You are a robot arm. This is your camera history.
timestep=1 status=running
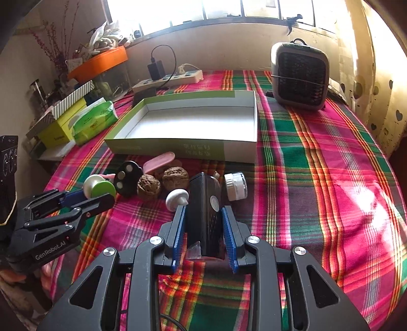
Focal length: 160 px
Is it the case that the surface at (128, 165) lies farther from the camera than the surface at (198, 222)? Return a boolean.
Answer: true
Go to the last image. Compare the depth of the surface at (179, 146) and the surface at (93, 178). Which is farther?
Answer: The surface at (179, 146) is further away.
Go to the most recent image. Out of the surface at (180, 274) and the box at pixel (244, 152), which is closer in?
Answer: The surface at (180, 274), I think.
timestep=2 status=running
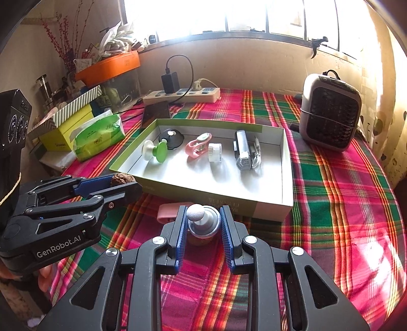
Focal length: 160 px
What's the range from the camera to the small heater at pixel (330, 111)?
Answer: Roughly 0.181 metres from the viewpoint.
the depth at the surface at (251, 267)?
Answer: Approximately 0.063 metres.
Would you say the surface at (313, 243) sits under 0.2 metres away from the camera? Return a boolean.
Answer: true
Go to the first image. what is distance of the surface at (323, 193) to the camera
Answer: Depth: 0.139 metres.
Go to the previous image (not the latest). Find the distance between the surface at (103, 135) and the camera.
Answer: Around 0.319 metres.
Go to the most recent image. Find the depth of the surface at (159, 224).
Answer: Somewhere near 0.174 metres.
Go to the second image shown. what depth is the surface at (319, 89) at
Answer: Estimated at 0.172 metres.
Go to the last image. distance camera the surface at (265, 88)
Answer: I'd say 0.478 metres.
